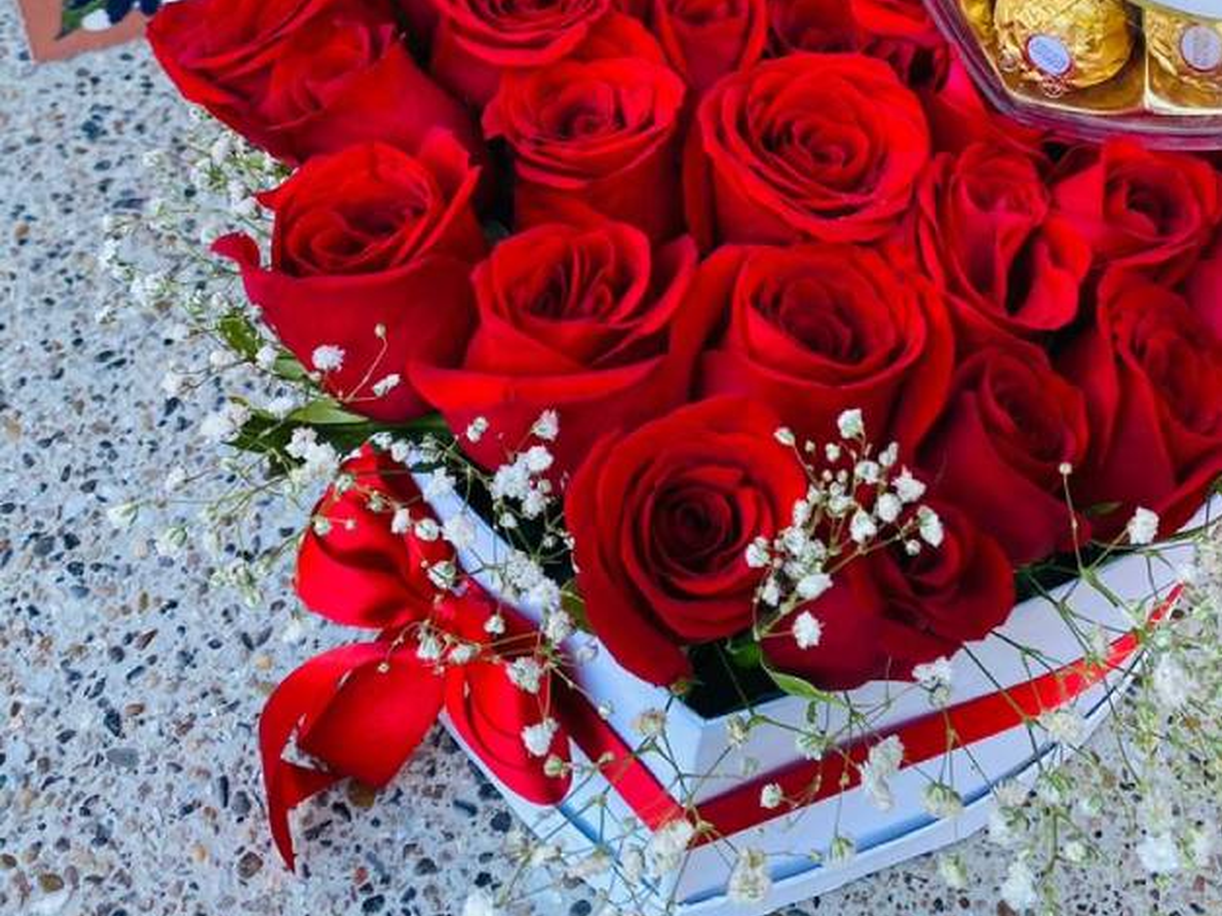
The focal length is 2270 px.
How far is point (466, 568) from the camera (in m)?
0.539
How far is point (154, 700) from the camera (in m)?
0.615
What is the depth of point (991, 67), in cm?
55.4
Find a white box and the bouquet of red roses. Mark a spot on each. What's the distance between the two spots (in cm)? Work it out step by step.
White box: at (846, 809), depth ≈ 54.7 cm
Bouquet of red roses: at (735, 267), depth ≈ 49.3 cm
Difference across the image ≈ 13.5 cm
Depth difference = 54.7 − 49.3 = 5.4 cm
Total distance = √(difference across the image² + depth difference²) = √(13.5² + 5.4²) = 14.5 cm
